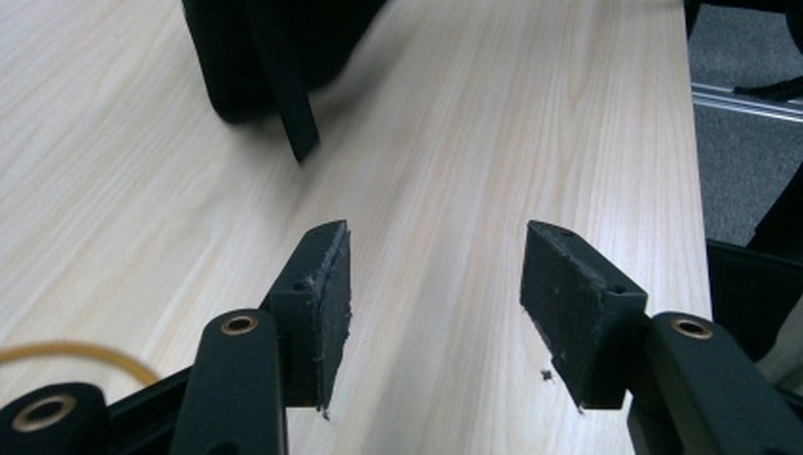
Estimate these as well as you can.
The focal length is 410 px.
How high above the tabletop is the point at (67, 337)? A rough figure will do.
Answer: around 0 cm
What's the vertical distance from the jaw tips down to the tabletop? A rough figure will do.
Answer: around 7 cm
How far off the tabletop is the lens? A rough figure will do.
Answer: around 17 cm
